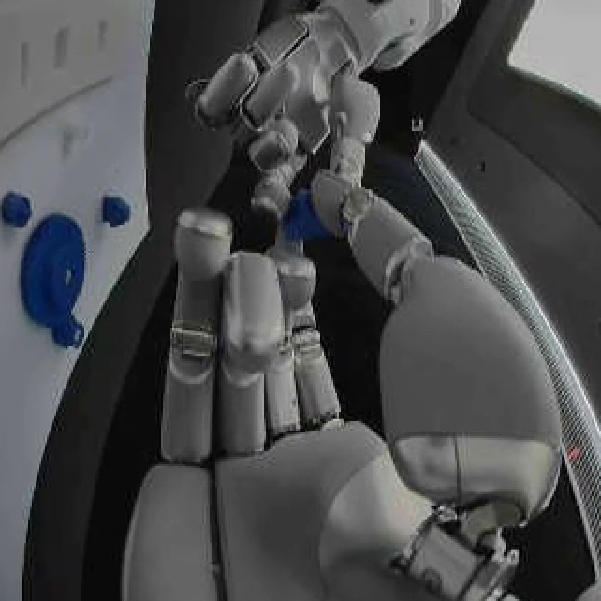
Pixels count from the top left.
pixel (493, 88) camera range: 129.2 centimeters.
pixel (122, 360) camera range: 28.7 centimeters.
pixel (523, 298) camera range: 109.6 centimeters.
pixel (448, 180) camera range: 191.4 centimeters.
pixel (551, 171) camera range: 89.6 centimeters.
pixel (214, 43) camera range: 28.9 centimeters.
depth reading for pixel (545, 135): 90.3 centimeters.
